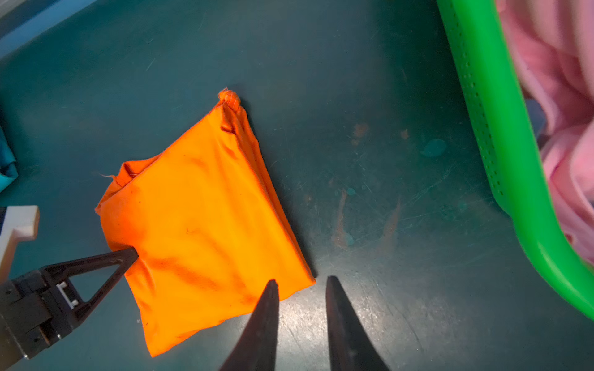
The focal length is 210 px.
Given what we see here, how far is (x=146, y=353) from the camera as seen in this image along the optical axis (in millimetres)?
279

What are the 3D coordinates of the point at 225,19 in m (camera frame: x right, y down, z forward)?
(-0.088, -0.179, 0.254)

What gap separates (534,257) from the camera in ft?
0.365

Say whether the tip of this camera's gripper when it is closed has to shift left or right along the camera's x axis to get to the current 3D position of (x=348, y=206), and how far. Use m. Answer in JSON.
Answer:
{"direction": "right", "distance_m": 0.054}

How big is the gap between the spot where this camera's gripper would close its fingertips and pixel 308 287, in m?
0.141

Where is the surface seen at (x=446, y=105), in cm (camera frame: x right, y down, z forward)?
(13.6, -6.0, 18.9)

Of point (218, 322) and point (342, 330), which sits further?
point (218, 322)

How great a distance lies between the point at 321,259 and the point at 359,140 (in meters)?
0.120

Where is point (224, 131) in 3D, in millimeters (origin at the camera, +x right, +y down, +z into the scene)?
(-76, -44, 219)

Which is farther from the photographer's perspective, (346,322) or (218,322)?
(218,322)

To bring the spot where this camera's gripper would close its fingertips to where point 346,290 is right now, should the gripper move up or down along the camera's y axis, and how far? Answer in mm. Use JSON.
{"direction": "down", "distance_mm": 58}

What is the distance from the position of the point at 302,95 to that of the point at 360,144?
80 millimetres

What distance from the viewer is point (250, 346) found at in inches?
2.39

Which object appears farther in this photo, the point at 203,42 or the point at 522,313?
the point at 203,42

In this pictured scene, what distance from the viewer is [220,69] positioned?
25.5 centimetres

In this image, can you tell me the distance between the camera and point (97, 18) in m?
0.316

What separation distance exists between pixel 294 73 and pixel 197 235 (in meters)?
0.201

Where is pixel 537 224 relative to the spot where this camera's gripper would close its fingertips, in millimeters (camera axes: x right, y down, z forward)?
(125, -27, 13)

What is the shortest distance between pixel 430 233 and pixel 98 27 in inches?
20.19

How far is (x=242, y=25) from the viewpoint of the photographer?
0.248 meters

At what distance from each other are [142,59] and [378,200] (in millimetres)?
354

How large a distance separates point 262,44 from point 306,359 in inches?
12.97

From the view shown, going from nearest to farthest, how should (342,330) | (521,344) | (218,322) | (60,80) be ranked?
1. (342,330)
2. (521,344)
3. (218,322)
4. (60,80)

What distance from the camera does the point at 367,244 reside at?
20.6cm

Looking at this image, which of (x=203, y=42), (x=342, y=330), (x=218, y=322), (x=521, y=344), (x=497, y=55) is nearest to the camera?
(x=342, y=330)

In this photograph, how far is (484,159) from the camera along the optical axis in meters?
0.172

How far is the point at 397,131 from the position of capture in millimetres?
200
